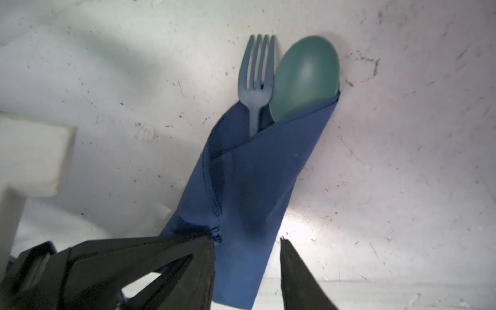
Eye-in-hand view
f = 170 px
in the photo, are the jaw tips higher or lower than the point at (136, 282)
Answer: higher
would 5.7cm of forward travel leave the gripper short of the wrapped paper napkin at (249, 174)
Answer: no
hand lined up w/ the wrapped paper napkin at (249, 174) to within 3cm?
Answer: yes
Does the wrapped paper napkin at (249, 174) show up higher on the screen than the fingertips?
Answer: yes
